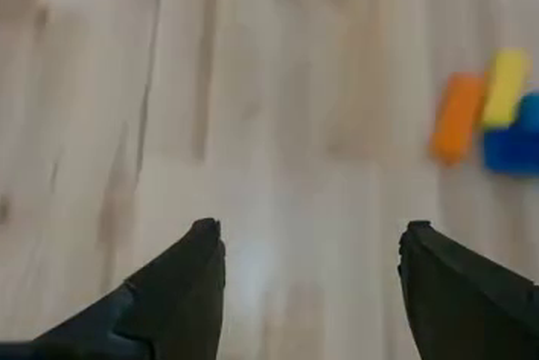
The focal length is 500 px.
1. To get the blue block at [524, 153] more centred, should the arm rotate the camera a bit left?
no
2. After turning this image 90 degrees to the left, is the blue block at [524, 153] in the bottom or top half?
top
